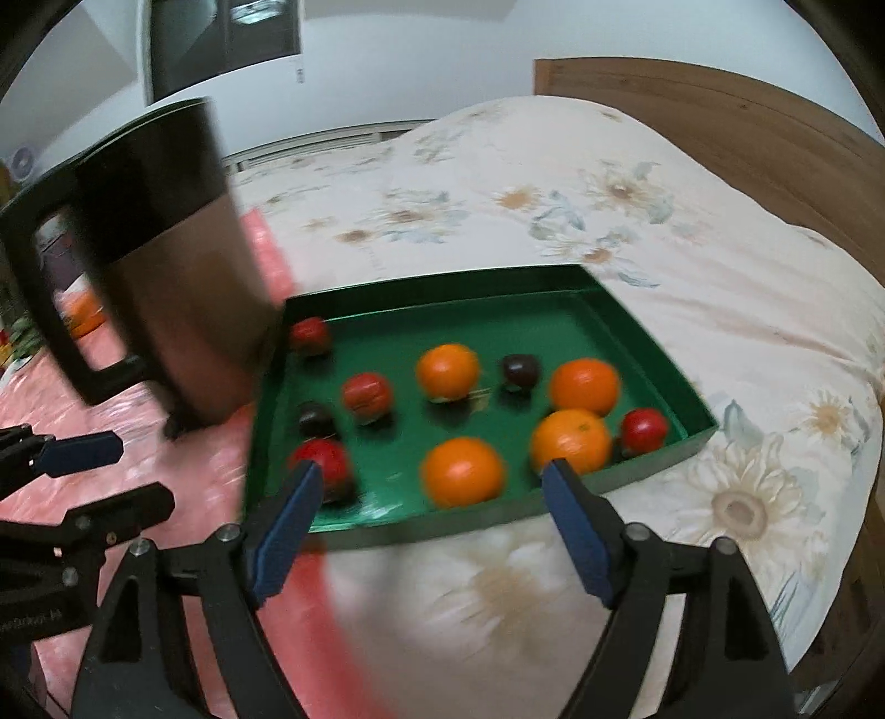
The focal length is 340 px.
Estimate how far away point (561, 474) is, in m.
0.10
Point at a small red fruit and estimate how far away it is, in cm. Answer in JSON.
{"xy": [308, 335], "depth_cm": 25.7}
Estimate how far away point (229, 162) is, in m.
1.39
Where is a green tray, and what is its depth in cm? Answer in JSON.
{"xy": [554, 313], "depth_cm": 31.1}
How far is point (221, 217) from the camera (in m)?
0.18
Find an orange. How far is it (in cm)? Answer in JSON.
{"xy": [462, 470], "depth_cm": 16.0}
